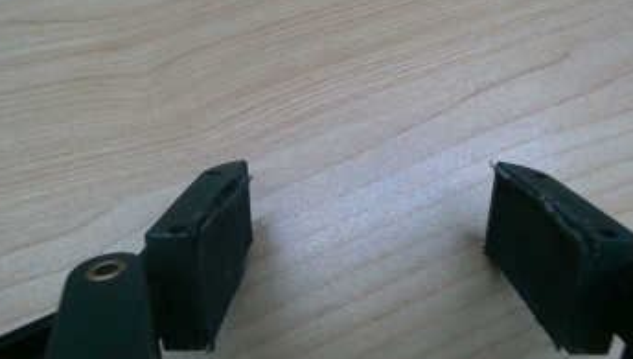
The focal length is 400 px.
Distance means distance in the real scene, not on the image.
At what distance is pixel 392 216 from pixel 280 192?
0.105ft

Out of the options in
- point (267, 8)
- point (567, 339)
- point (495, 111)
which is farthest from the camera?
point (267, 8)

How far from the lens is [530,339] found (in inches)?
3.67

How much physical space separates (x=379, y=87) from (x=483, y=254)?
62 millimetres

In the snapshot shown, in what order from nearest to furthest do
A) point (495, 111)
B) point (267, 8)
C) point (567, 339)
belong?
point (567, 339) < point (495, 111) < point (267, 8)

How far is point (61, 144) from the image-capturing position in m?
0.125

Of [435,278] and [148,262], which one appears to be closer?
[148,262]

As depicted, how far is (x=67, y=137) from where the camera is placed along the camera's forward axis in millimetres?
127

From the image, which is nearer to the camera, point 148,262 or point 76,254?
point 148,262

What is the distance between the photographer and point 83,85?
0.449 feet

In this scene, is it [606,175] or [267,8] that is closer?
[606,175]

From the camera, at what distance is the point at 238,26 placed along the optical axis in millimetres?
148

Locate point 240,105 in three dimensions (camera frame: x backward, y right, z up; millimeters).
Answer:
(-130, -25, 24)

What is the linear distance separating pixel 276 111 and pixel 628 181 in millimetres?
107

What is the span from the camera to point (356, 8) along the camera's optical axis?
0.151 meters

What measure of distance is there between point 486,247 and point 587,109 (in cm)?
6.2

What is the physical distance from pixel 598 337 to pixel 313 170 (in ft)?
0.253

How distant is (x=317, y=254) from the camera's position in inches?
4.14

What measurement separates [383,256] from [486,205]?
0.109ft

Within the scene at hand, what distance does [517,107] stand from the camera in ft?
0.411

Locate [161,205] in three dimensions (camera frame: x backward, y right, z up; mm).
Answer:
(-114, -44, -7)

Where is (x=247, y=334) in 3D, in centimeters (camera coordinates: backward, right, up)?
(-9.7, -1.6, -3.7)

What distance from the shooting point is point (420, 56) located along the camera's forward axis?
137 millimetres
